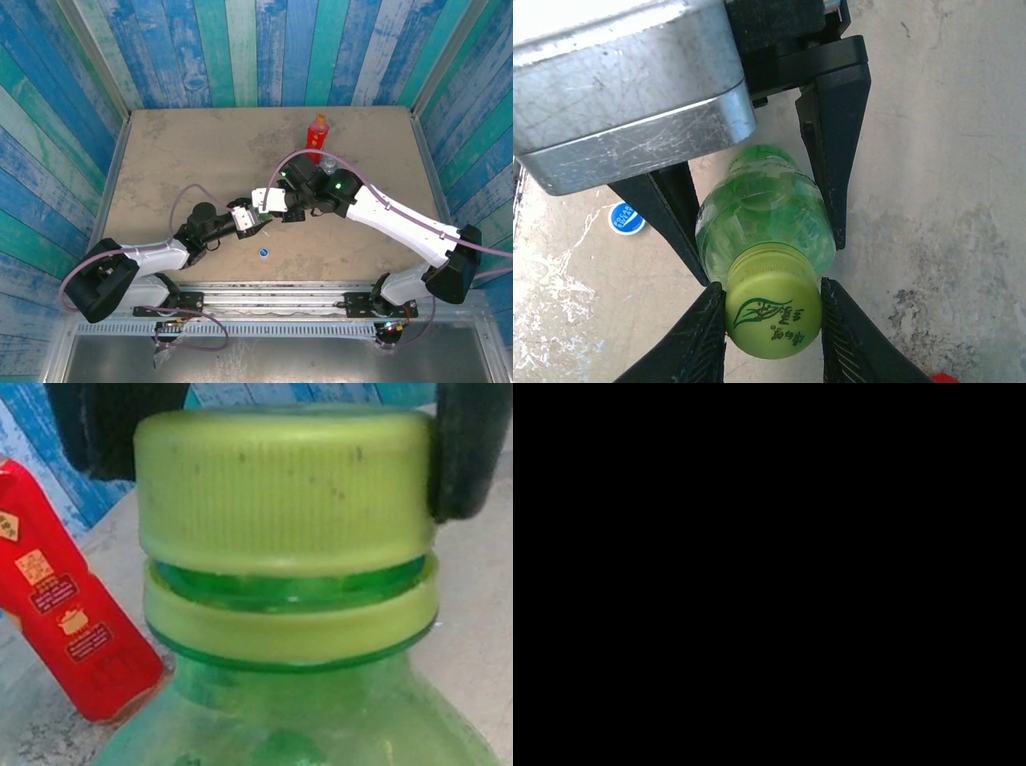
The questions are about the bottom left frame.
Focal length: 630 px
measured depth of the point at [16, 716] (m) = 0.479
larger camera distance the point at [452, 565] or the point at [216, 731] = point at [452, 565]
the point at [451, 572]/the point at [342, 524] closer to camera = point at [342, 524]
